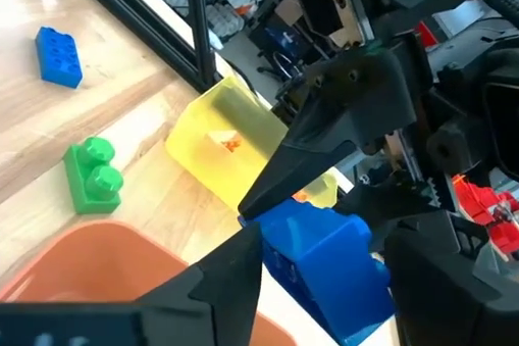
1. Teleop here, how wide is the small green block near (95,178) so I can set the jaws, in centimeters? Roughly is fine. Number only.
4
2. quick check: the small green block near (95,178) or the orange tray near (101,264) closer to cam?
orange tray
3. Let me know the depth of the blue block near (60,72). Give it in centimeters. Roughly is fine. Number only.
34
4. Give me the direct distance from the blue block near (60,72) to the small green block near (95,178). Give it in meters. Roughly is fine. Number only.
0.14
